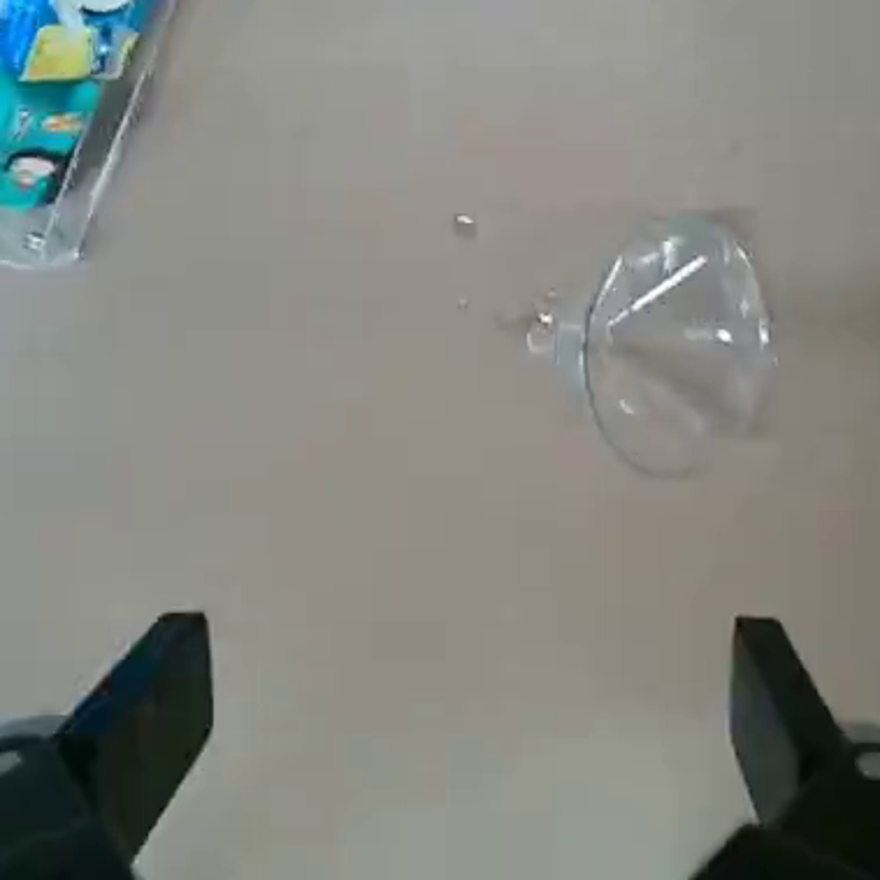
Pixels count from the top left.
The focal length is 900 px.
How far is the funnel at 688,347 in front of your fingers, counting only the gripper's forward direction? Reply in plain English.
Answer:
Something like 28.7 centimeters.
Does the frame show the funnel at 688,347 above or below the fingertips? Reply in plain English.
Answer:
In the frame, the funnel at 688,347 is above the fingertips.
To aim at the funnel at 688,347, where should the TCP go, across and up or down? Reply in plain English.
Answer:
Move the gripper 8.3 centimeters to the right and 1.0 centimeters up.
